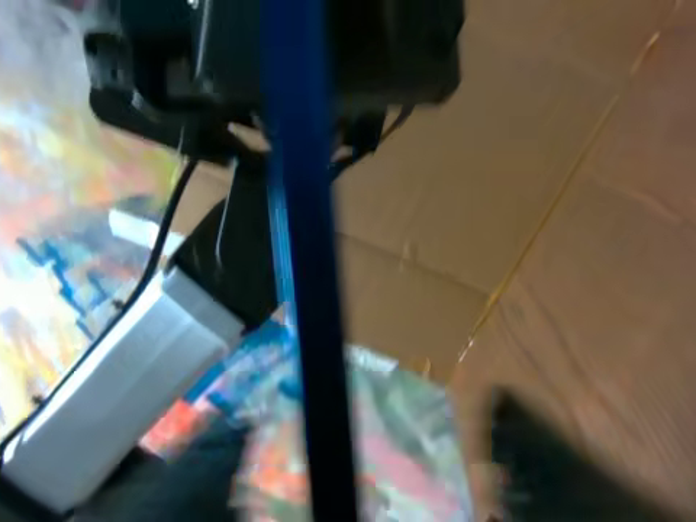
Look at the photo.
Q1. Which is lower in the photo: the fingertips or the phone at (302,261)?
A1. the fingertips

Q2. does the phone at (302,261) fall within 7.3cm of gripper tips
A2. yes

